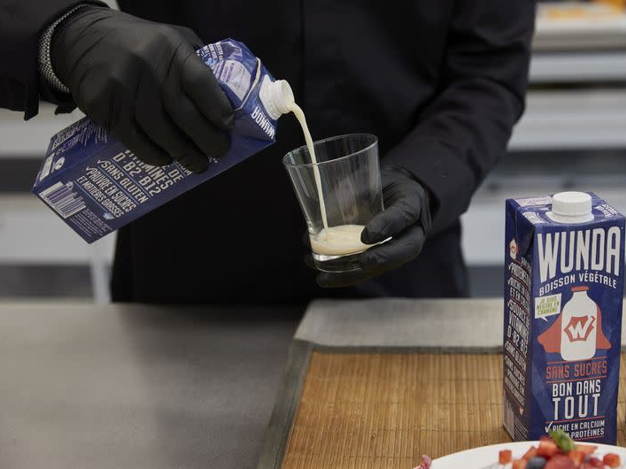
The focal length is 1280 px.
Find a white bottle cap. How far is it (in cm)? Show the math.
Pixel: (572, 207)
Edge pixels: (552, 208), (591, 206)
Apparent span = √((591 - 552)² + (208 - 206)²) = 39 px
Real span ≈ 3.2 cm
Depth = focal length × real span / apparent span = 1280 × 3.2 / 39 = 105.0 cm
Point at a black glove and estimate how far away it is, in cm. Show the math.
Pixel: (143, 86)
Edge pixels: (64, 22), (227, 149)
Apparent span = √((227 - 64)² + (149 - 22)²) = 207 px
Real span ≈ 18.0 cm
Depth = focal length × real span / apparent span = 1280 × 18.0 / 207 = 111.3 cm
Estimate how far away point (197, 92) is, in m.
1.09
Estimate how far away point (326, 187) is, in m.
1.14
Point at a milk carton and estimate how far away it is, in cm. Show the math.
Pixel: (140, 186)
Edge pixels: (50, 207), (285, 81)
Apparent span = √((285 - 50)² + (207 - 81)²) = 267 px
Real span ≈ 24.3 cm
Depth = focal length × real span / apparent span = 1280 × 24.3 / 267 = 116.5 cm
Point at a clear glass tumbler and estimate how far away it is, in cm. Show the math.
Pixel: (337, 196)
Edge pixels: (336, 272), (339, 135)
Apparent span = √((339 - 336)² + (272 - 135)²) = 137 px
Real span ≈ 12.4 cm
Depth = focal length × real span / apparent span = 1280 × 12.4 / 137 = 115.9 cm
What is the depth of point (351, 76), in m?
1.46
